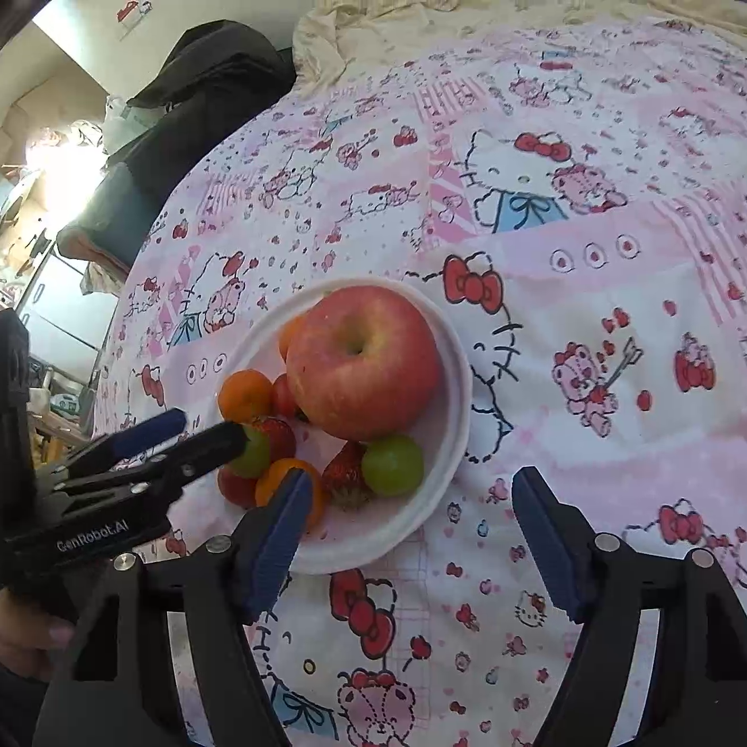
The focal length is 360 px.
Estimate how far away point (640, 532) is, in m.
0.124
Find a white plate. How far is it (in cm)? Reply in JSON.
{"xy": [345, 541], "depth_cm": 18.3}
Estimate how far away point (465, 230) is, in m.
0.222
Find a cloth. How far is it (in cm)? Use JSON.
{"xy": [677, 346], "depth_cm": 14.6}
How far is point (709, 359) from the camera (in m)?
0.136
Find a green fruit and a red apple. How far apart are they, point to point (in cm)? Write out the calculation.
Green fruit: at (392, 462), depth ≈ 17.5 cm
Red apple: at (364, 369), depth ≈ 16.1 cm
Gap in the image plane ≈ 4.8 cm
Depth gap = 17.5 - 16.1 = 1.4 cm
Distance = sqrt(gap in the image plane^2 + depth gap^2) = sqrt(4.8^2 + 1.4^2) = 5.0 cm
